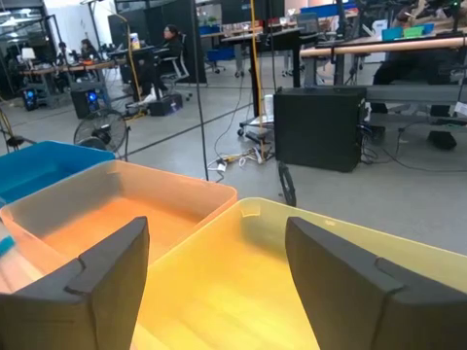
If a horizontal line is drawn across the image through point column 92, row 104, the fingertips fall below it.
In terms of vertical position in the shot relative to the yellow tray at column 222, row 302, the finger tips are further up.
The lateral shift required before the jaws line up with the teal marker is 26.9 cm to the left.
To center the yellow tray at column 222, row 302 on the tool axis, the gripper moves 2.0 cm to the right and 16.0 cm down.
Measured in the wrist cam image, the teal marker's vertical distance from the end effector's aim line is 18.7 cm down.
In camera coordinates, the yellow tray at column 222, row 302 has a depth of 29.7 cm.
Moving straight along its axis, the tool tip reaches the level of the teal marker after 27.7 cm.
